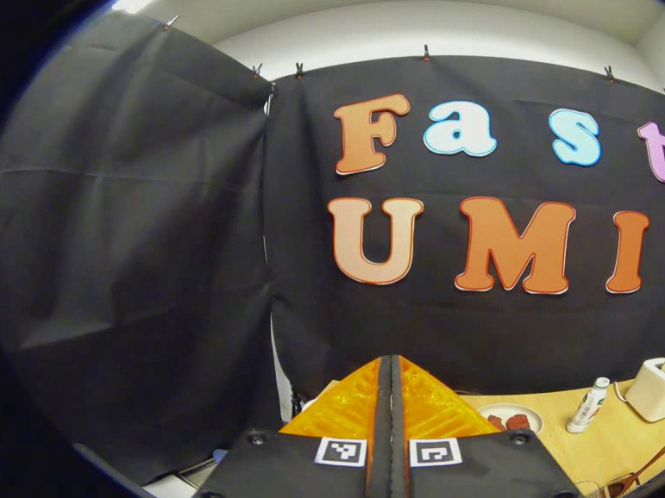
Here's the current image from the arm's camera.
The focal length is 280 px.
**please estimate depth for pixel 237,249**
971 mm

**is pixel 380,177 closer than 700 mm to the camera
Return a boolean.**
false

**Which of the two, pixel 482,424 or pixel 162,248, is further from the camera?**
pixel 162,248

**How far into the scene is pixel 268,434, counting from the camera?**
69 mm

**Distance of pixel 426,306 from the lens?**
830 mm

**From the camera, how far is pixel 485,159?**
716 mm

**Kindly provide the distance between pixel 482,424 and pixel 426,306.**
813 mm

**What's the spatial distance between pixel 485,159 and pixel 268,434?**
898 mm

